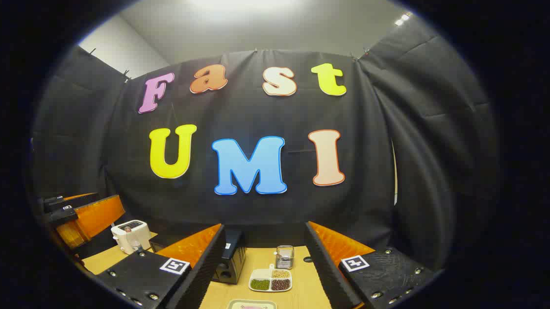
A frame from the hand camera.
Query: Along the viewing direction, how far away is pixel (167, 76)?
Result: Estimated at 73.4 cm.
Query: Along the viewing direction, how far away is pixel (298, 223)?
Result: Estimated at 69.9 cm.
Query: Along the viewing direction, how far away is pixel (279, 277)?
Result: Estimated at 40.9 cm.
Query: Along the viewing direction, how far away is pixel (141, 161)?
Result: Estimated at 65.2 cm.
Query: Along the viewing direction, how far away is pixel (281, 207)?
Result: Estimated at 70.2 cm.
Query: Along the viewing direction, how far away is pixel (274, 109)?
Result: Estimated at 76.1 cm.
